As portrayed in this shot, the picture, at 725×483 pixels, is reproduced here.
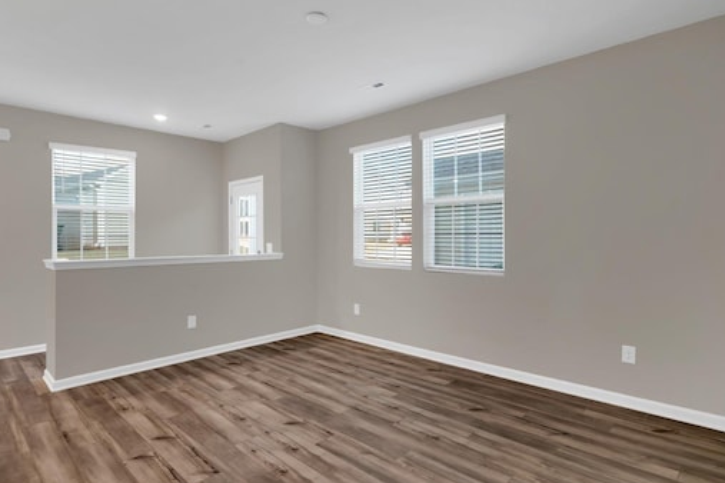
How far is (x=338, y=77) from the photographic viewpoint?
12.1 ft

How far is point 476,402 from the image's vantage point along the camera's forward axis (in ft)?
10.7

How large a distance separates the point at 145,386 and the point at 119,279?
1.01 m

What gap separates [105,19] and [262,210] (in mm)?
3102

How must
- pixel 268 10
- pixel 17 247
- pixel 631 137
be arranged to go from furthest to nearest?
1. pixel 17 247
2. pixel 631 137
3. pixel 268 10

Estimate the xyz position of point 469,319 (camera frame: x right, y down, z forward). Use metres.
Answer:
(1.01, 0.74, 4.02)

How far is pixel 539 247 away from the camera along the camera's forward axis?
3.58 metres

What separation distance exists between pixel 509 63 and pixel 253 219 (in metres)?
3.74

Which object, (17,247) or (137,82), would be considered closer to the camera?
(137,82)

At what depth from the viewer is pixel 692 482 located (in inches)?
89.0

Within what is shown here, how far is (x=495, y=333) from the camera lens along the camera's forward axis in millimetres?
3850

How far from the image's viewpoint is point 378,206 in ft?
16.0

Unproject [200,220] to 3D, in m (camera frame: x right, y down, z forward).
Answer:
(-2.37, -0.31, 5.96)

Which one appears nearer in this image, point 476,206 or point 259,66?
point 259,66

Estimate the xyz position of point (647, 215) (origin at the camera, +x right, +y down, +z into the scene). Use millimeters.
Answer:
(2013, -190, 3050)

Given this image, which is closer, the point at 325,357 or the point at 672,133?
the point at 672,133

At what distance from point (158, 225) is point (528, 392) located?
4819 mm

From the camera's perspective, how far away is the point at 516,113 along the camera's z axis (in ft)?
12.1

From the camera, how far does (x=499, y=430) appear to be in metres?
2.79

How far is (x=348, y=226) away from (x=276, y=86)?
6.29 feet

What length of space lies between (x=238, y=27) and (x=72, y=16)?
1033mm

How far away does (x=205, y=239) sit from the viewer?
19.8 ft

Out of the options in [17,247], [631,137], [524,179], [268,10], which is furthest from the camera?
[17,247]
